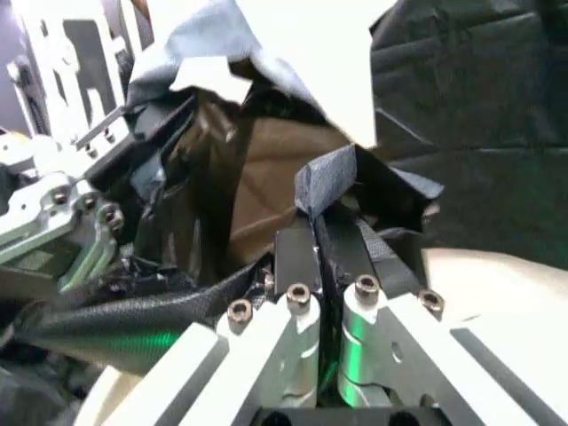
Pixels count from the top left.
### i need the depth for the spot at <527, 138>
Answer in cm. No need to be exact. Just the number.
34

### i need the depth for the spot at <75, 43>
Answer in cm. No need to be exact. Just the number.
101

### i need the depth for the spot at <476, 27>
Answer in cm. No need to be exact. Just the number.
35

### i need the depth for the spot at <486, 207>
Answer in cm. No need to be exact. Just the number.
39

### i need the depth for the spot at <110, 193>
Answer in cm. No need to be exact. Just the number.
15

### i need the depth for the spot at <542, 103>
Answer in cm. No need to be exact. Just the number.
33

